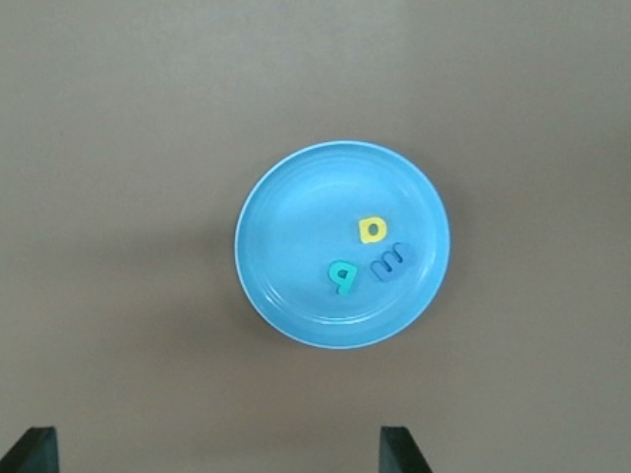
Counting only the direction the gripper points, the blue plate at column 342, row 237 is ahead of the jaw tips by 13.9 inches.
Viewed through the wrist-mounted camera, the blue plate is displaced vertically from the gripper's boresight by 1.1 inches up.
The left-right offset of the blue plate with respect to the end effector is 3.6 inches right.
